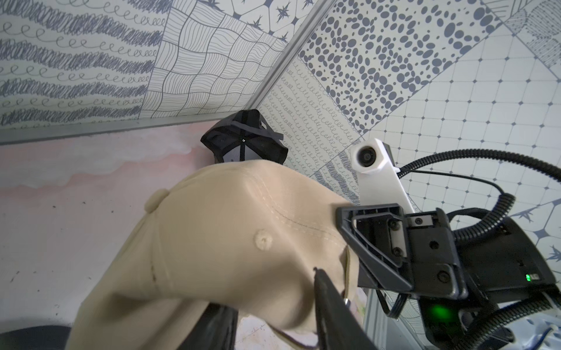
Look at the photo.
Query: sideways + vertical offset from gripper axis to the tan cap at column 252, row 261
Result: left 0.011 meters, up 0.016 meters
